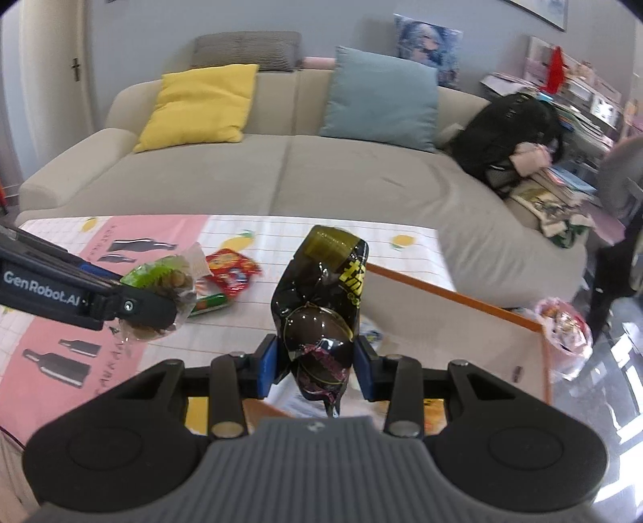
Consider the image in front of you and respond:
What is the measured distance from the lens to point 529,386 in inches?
11.30

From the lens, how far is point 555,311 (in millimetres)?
713

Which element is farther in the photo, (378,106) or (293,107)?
(293,107)

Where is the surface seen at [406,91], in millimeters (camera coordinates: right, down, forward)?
(357, -722, 1018)

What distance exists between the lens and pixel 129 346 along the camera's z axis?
388 mm

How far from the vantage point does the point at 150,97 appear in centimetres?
111.7

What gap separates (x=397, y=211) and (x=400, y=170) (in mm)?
237

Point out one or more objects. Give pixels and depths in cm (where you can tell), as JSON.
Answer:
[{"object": "green packet", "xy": [155, 276]}, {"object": "lemon-print tablecloth", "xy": [281, 237], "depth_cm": 61.2}, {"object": "grey sofa", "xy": [281, 173], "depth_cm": 87.4}]

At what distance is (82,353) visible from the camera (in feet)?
1.190

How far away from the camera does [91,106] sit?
72.65 inches

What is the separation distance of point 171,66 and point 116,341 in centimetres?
149.6

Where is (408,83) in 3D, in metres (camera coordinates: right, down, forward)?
(0.370, -0.767, 1.012)

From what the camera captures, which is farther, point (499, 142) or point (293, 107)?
point (293, 107)

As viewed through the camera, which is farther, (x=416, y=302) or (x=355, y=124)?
(x=355, y=124)

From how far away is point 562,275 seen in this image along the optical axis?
751 mm

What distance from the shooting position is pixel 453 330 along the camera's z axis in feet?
1.234

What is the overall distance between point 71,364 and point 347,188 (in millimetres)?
741

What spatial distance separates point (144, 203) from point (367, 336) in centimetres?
68.5
